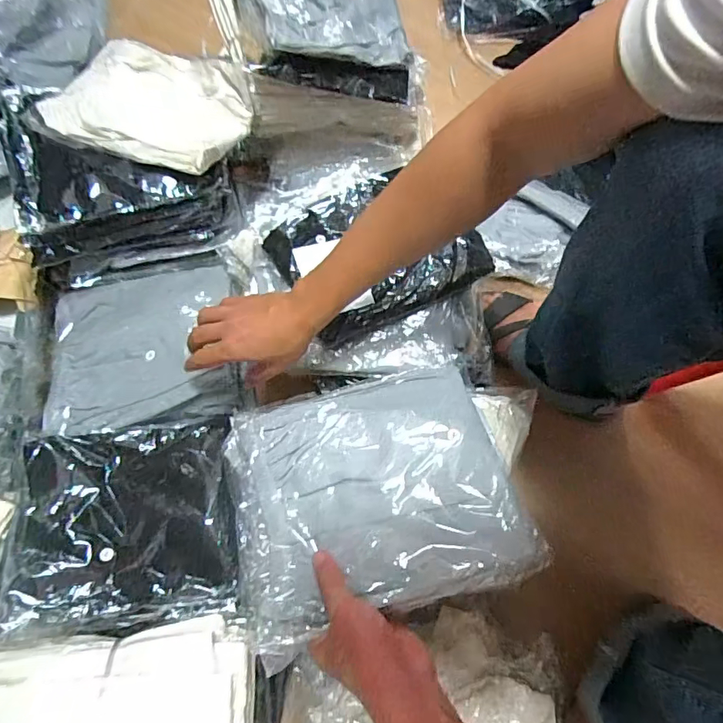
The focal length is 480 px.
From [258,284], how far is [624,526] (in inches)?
23.47

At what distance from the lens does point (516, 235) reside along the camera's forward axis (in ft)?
2.277

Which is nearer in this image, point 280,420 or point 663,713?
point 663,713

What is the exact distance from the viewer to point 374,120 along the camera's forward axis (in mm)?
721

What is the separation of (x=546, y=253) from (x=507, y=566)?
45.6 cm

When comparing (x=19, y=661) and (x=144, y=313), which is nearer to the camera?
(x=19, y=661)

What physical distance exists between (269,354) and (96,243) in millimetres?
314

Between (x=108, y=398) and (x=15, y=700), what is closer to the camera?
(x=15, y=700)

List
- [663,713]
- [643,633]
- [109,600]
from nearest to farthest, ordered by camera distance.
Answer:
[663,713] < [643,633] < [109,600]

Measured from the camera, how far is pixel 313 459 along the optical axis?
484 mm

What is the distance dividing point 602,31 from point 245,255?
0.497m

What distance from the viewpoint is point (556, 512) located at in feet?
2.166

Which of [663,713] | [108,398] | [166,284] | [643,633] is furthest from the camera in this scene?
[166,284]

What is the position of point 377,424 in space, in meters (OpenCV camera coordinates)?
(0.017, 0.064, 0.495)

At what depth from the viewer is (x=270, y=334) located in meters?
0.489

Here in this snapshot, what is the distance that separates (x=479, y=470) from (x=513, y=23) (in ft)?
2.842

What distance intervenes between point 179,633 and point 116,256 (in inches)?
18.41

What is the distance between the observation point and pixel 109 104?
1.987ft

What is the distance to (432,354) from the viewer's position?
1.976 feet

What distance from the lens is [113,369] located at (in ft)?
2.065

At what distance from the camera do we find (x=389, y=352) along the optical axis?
0.604m

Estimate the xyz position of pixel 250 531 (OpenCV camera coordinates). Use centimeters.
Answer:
(-10.7, 16.6, 47.8)

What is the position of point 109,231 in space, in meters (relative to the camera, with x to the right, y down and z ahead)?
(-0.321, -0.166, 0.625)
